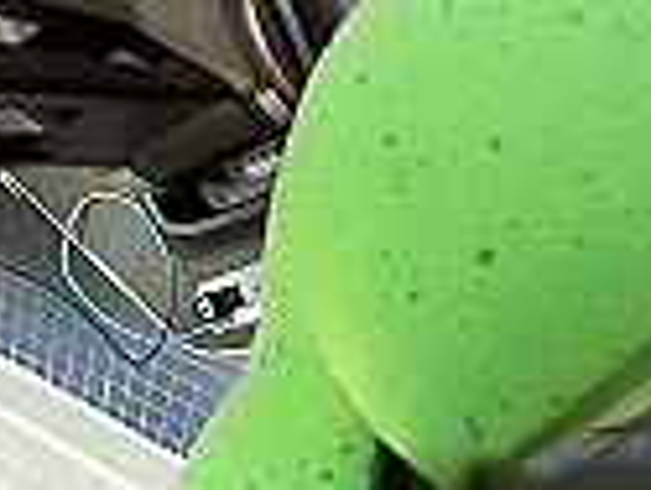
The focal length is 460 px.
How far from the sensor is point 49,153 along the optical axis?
29.7cm

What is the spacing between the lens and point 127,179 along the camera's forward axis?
0.41 meters

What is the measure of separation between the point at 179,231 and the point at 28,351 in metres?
0.87

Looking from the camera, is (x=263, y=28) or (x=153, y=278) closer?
(x=263, y=28)

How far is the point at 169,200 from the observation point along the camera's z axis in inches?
18.71

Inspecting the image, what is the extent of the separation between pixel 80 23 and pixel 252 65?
11.7cm

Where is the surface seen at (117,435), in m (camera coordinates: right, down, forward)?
(-0.463, 0.424, 1.023)

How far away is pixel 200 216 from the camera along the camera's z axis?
49.0 centimetres

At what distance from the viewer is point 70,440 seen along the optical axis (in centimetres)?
106.3

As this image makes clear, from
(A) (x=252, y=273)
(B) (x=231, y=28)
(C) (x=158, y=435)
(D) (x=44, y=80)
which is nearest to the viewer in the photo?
(D) (x=44, y=80)

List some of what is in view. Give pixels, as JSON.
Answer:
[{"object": "bright green sponge", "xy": [518, 221]}]

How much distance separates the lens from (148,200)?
459 millimetres

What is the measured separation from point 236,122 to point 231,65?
6.0cm

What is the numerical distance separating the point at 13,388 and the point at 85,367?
0.20m

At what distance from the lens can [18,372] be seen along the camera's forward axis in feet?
3.63

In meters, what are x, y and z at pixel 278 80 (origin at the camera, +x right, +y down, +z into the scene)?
(-0.034, -0.122, 0.341)

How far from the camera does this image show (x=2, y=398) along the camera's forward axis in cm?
106.7

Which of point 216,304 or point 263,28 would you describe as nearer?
point 263,28
